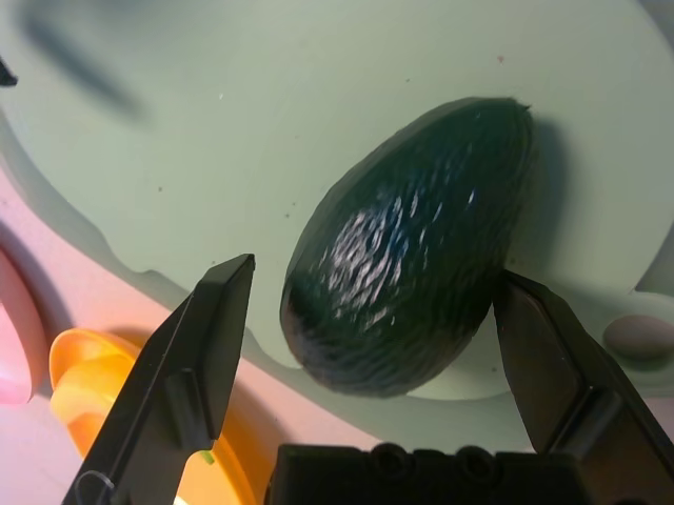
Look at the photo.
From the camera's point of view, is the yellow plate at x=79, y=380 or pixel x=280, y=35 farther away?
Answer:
yellow plate at x=79, y=380
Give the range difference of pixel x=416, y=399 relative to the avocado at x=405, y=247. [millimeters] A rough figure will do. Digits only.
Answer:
83
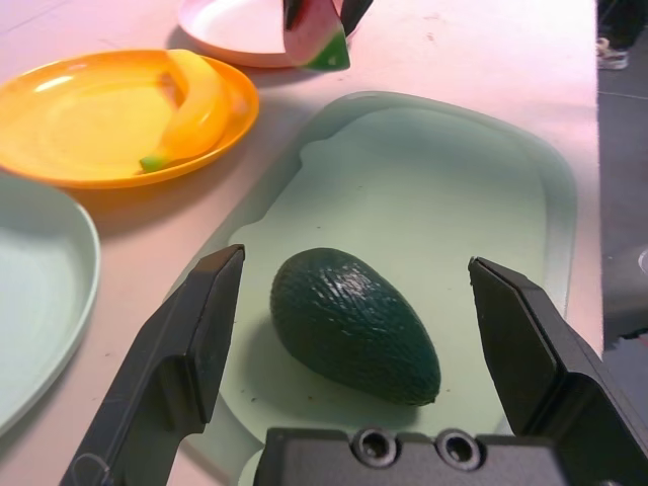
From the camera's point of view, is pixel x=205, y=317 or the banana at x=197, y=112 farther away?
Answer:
banana at x=197, y=112
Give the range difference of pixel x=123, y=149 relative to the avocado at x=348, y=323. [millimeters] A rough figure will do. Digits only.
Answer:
148
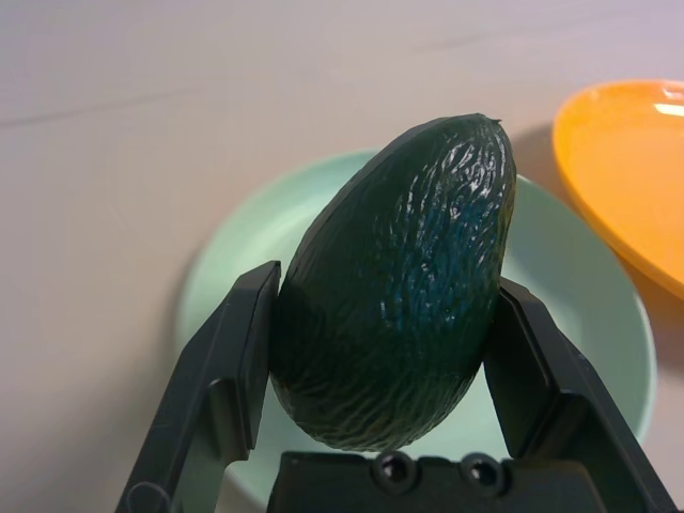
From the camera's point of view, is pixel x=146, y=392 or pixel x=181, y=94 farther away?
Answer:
pixel x=181, y=94
